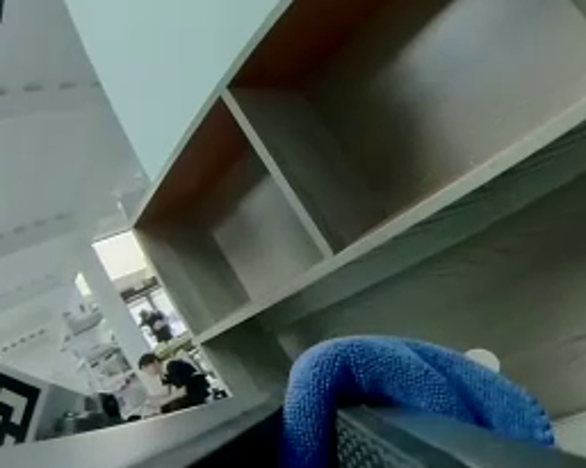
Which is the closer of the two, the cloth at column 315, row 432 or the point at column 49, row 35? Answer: The cloth at column 315, row 432
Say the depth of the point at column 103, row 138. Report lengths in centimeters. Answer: Around 275 cm
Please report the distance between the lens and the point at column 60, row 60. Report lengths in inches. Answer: Around 71 in
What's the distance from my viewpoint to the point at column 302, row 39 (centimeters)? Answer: Around 32 cm
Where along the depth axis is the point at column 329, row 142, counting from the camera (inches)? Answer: Around 16 in
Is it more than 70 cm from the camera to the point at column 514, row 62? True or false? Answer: False
